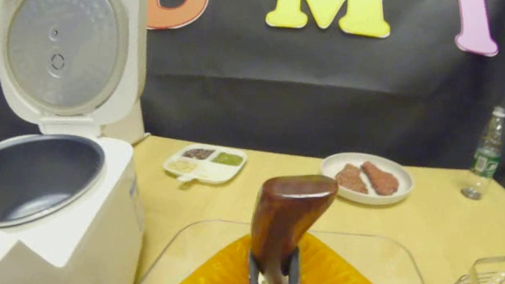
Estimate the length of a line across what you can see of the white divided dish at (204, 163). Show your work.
Actual size ≈ 17.8 cm
Edge pixels: (165, 161), (243, 167)
Size in pixels = sqrt((243 - 165)^2 + (167 - 161)^2) = 78 px
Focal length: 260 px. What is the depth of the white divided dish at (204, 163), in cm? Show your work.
Distance = focal length * actual size / size in pixels = 260 * 17.8 / 78 = 59.3 cm
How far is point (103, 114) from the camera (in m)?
0.257
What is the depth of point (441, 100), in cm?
66.0
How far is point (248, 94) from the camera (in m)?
0.722
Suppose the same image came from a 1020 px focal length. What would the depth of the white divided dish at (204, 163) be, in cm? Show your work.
Distance = focal length * actual size / size in pixels = 1020 * 17.8 / 78 = 232.8 cm
